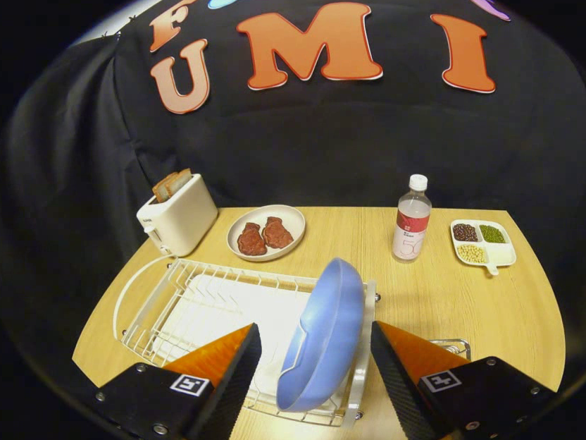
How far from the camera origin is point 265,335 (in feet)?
1.044

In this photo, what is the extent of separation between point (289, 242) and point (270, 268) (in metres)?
0.076

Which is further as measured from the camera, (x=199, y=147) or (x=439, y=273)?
(x=199, y=147)

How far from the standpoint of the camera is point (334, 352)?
11.8 cm

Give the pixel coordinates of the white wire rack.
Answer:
(194, 309)

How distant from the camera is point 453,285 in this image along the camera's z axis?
320mm

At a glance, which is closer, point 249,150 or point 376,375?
point 376,375

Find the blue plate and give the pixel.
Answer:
(326, 336)

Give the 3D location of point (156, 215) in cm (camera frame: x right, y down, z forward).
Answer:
(-30.7, -1.6, 45.6)

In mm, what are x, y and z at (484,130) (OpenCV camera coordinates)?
(477, -275, 390)

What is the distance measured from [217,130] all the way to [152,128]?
322 mm

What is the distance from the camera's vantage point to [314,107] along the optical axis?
518 millimetres

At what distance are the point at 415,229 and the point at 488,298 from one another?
0.681ft

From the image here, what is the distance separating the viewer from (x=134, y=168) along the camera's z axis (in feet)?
2.612

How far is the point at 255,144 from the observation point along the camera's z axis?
25.10 inches

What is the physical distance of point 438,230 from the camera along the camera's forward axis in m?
0.443

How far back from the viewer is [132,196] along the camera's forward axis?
0.836 m

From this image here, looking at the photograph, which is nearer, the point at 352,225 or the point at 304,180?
the point at 352,225

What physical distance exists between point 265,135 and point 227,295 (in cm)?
48.1
